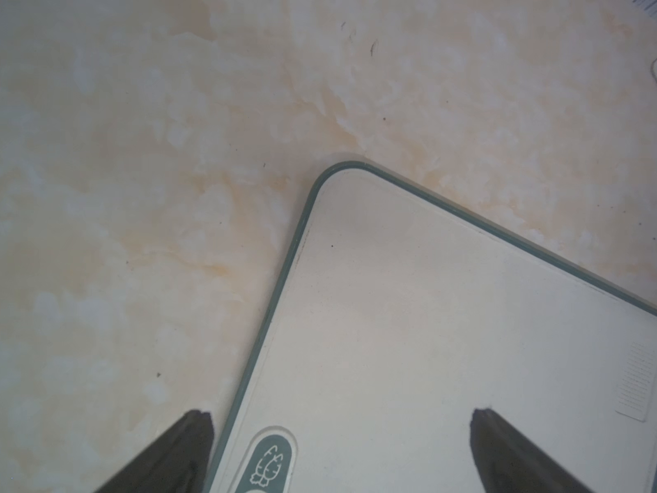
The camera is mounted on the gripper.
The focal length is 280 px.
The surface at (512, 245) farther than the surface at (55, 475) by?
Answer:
Around 80 mm, I think.
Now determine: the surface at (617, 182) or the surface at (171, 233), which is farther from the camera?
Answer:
The more distant is the surface at (617, 182).
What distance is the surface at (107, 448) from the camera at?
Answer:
Roughly 169 mm.
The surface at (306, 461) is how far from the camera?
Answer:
That's 192 mm.
